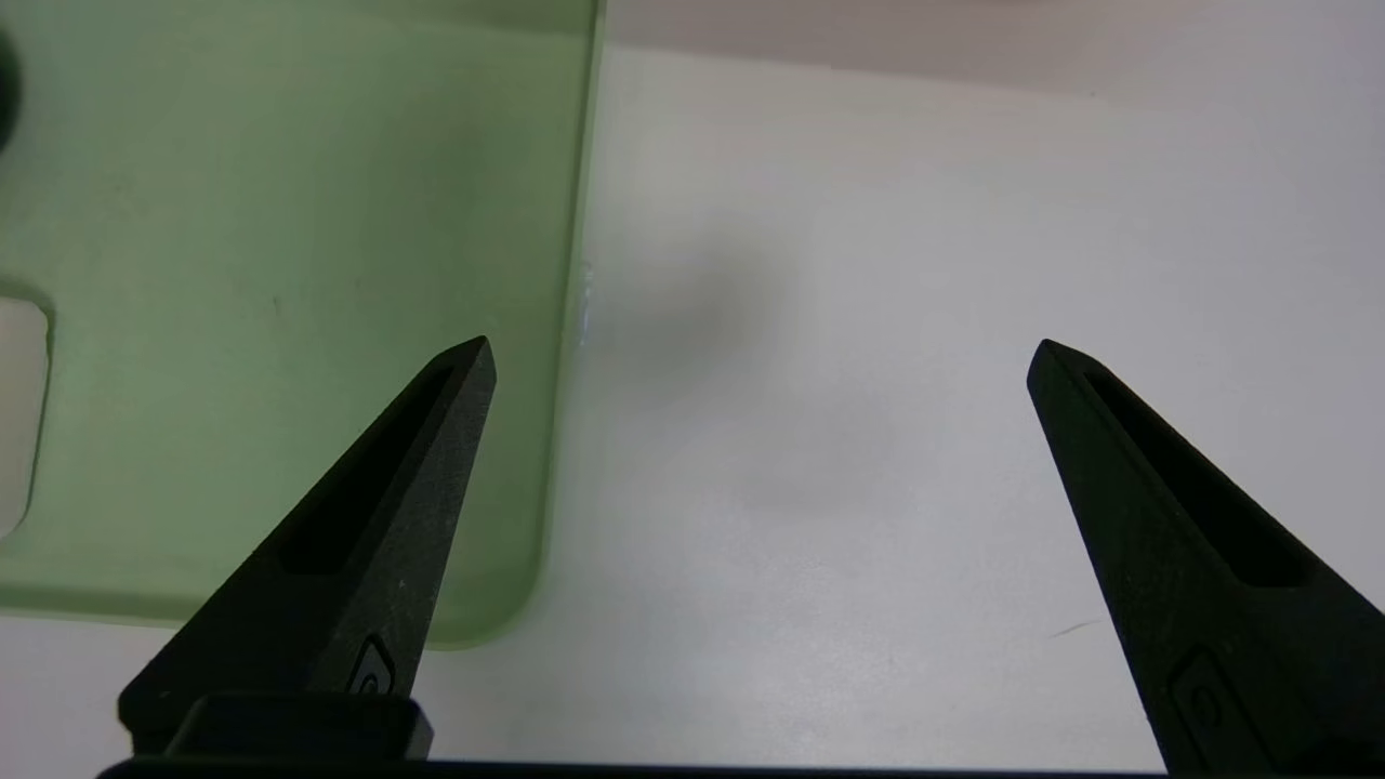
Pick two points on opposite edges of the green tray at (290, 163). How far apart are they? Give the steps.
True size ≈ 18.3 cm
Edges: (52, 322), (567, 322)
Size in pixels = 567 - 52 = 515 px
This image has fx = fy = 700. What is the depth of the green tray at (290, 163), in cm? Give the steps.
Distance = focal length × true size / size in pixels = 700 × 18.3 / 515 = 24.9 cm
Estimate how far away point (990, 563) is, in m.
0.26
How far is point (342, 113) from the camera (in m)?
0.26
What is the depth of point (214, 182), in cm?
25.5
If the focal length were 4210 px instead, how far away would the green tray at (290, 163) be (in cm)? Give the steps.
Distance = focal length × true size / size in pixels = 4210 × 18.3 / 515 = 149.6 cm
